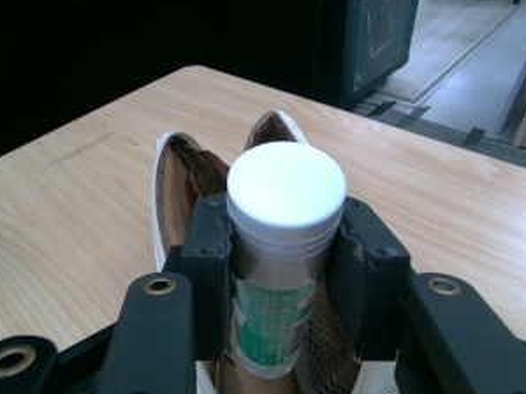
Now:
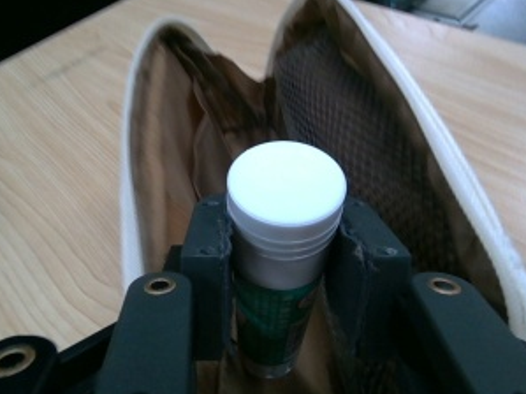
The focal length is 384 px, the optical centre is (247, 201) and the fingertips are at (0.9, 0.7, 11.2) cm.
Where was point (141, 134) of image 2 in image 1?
[162, 211]
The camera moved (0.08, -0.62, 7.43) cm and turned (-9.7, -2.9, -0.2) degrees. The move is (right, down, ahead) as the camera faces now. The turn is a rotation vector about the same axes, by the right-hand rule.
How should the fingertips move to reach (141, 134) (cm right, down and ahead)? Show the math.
In image 1: (162, 211)
Lens distortion: small
Without the rotation = (162, 211) rotated by (9.7, 2.9, 0.2) degrees = (182, 146)
Parallax in x = 182 − 141 = 41 px
Pixels from centre = 182 − 247 = -65 px
Depth = (focal length × move right − pixels from centre × move ahead) ÷ parallax = (384 × 0.08 − (-65) × 7.43) ÷ 41 = (30.72 − (-482.95)) ÷ 41 = 513.67 ÷ 41 = 12.5 cm
Right of the camera = (x − centre x) × depth ÷ focal length = (141 − 247) × 12.5 ÷ 384 = -3.5 cm
Down from the camera = (y − centre y) × depth ÷ focal length = (134 − 201) × 12.5 ÷ 384 = -2.2 cm
From the fingertips = (right, down, depth) − fingertips = (-3.5, -2.2, 12.5) − (0.9, 0.7, 11.2) = (-4.4, -2.9, 1.3) cm
Would closing now pinch that exact spot? no
